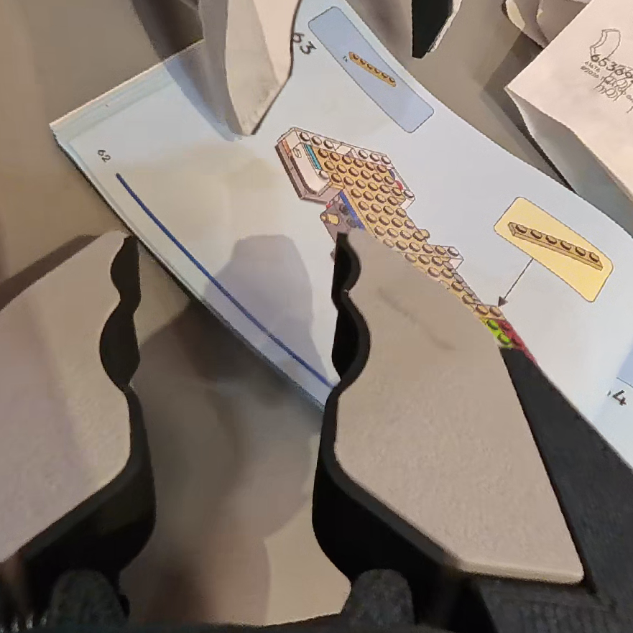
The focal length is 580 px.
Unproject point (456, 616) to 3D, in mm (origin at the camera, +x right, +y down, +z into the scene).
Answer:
(14, 32, 69)

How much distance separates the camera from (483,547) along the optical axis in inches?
2.72

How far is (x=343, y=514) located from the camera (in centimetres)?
7.4

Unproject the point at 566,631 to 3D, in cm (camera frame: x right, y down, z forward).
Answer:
(2.3, 3.0, 6.3)

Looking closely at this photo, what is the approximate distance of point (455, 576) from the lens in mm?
67

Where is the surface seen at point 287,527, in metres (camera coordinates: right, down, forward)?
(-0.010, 0.056, 0.161)

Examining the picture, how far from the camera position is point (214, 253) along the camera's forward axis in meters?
0.160

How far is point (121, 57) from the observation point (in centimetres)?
16.1

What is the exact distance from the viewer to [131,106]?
0.159 metres

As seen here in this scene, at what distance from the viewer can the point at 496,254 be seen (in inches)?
7.56

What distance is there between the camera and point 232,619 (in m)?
0.149

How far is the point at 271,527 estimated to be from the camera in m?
0.159
